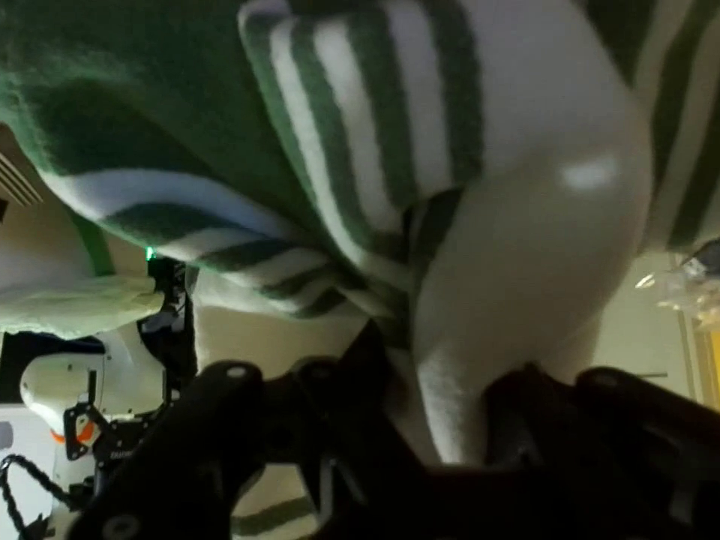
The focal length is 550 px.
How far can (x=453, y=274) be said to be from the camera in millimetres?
121

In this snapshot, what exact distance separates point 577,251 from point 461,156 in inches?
1.24

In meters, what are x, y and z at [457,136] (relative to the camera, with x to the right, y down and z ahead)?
(0.019, -0.026, 0.108)

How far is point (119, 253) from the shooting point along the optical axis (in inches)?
17.40

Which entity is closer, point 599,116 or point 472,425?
point 599,116

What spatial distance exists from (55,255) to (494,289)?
393 millimetres

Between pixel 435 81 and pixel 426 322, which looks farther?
pixel 426 322

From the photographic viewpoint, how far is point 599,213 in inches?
4.45

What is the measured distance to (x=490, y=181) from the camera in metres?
0.11

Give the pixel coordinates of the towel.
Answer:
(387, 112)

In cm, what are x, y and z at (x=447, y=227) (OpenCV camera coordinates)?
(1.8, -0.9, 11.8)

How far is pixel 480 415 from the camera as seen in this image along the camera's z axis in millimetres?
134

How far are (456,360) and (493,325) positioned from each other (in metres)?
0.01

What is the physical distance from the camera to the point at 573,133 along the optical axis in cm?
10.8

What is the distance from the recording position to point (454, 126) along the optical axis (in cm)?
10.6

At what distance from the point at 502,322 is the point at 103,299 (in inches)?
15.15

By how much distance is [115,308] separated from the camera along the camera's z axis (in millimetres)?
438

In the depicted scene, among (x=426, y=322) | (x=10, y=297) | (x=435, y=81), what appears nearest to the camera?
(x=435, y=81)
